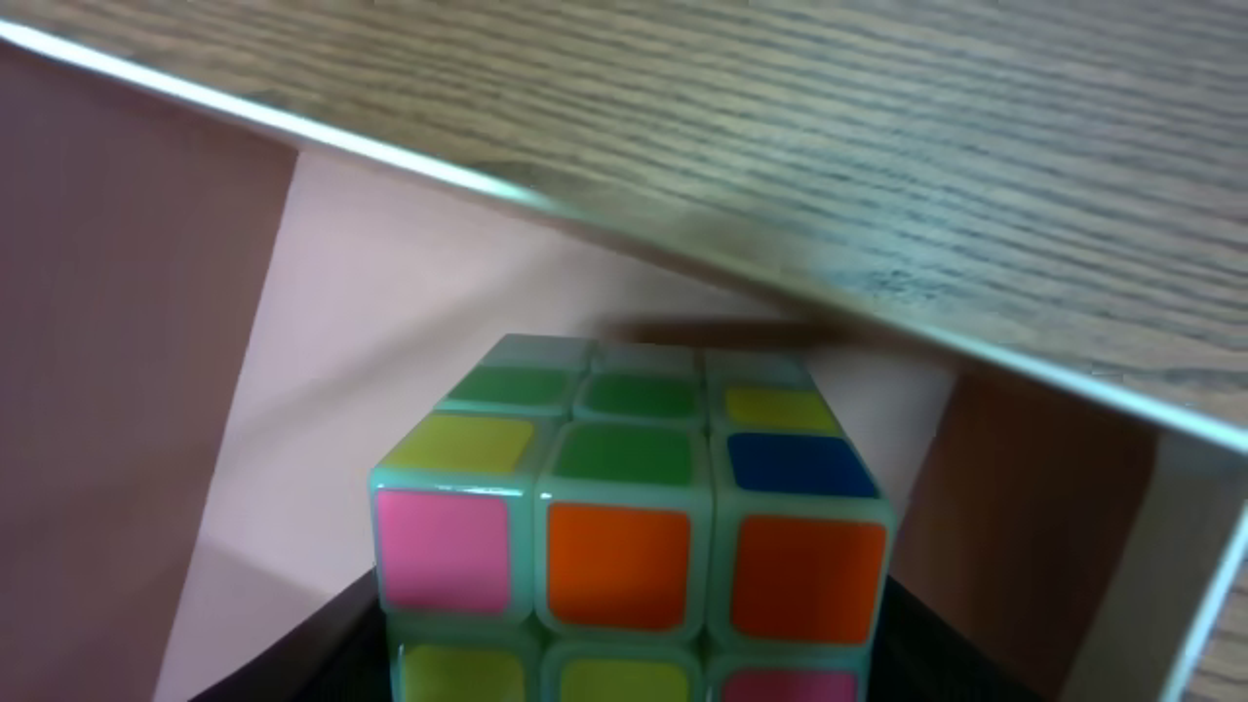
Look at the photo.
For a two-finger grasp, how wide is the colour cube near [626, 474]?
0.7 in
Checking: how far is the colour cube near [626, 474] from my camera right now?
2.6 in
